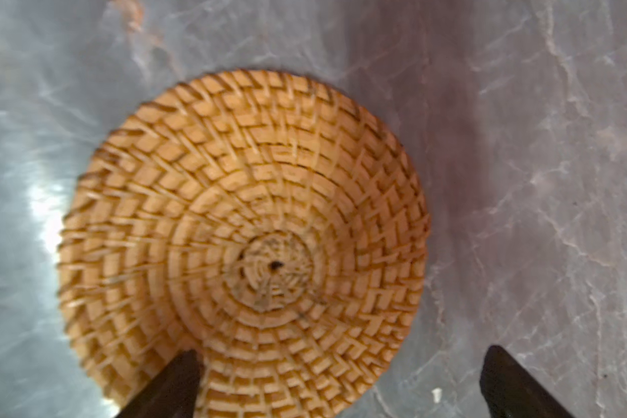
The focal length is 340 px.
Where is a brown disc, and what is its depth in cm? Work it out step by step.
Location: (245, 235)
Endpoints: (81, 177), (406, 335)
Size in pixels = √((406 − 81)² + (335 − 177)²) = 361 px
Physical size ≈ 10.6 cm
Depth = focal length × physical size / size in pixels = 340 × 10.6 / 361 = 10.0 cm
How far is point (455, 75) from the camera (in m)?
0.12
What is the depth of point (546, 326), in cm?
14.4
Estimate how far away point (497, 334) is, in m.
0.14
